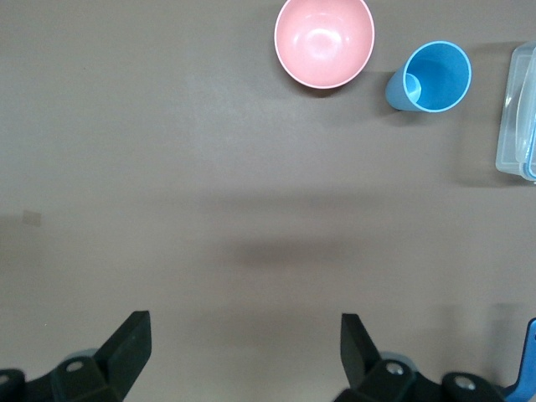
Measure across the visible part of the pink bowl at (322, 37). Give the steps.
True size ~ 13.3 cm
Edge pixels: (275, 44), (373, 44)
Size in the image = 373 - 275 = 98 px
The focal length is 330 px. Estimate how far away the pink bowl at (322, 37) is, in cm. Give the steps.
Depth = focal length * true size / size in the image = 330 * 13.3 / 98 = 44.8 cm
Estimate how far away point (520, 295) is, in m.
0.549
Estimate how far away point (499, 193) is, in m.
0.520
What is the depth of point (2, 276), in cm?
55.4
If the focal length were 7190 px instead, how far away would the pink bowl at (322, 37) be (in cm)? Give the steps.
Depth = focal length * true size / size in the image = 7190 * 13.3 / 98 = 975.8 cm
